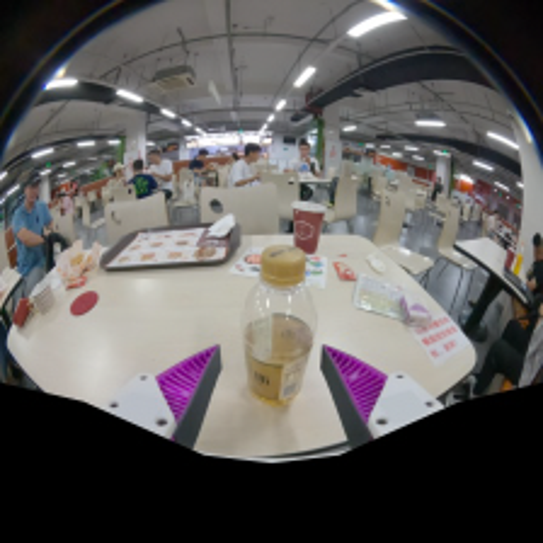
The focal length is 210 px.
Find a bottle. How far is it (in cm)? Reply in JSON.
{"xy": [282, 333], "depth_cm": 13.5}
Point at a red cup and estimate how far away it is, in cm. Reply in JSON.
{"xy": [306, 229], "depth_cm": 51.5}
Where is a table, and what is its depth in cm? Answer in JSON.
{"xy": [146, 328], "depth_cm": 29.7}
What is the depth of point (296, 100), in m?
5.147
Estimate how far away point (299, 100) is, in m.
5.125
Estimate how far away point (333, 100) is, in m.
4.201
